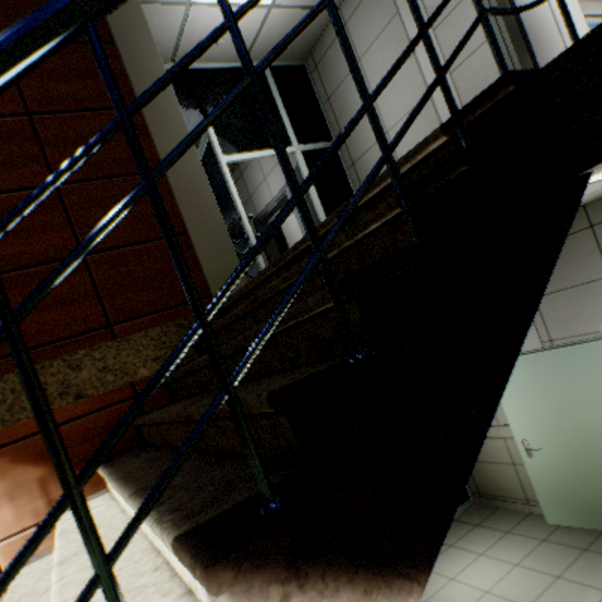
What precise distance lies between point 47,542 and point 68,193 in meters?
2.21

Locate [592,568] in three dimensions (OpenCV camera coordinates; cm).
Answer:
(282, 259, 433)

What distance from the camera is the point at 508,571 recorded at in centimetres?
478

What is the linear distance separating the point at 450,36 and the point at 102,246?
410 centimetres

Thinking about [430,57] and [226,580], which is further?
[430,57]

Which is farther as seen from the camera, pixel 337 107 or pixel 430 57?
pixel 337 107

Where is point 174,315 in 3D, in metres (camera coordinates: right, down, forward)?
(-0.89, 0.12, 3.45)

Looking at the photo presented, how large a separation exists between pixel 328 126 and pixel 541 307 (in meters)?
3.94

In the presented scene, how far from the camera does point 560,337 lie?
485cm

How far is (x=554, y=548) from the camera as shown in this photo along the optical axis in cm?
484

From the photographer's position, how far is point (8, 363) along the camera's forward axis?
2948 millimetres

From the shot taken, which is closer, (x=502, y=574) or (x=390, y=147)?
(x=390, y=147)

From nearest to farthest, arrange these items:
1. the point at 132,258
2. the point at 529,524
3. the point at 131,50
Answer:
the point at 132,258 → the point at 131,50 → the point at 529,524

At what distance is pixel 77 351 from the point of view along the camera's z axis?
10.2 ft

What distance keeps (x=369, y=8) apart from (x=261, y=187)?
398 cm

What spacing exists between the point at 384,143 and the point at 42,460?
282 cm

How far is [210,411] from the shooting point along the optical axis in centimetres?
80

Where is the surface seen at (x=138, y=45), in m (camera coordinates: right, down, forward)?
(-1.21, -1.90, 3.81)

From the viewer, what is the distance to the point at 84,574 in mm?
1430

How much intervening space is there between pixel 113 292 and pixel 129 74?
1.66m

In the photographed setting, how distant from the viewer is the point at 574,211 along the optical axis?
4.02 feet

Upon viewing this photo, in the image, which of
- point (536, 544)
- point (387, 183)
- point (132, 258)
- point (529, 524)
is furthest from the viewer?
point (529, 524)

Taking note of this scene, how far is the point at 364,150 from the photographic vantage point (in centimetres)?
661
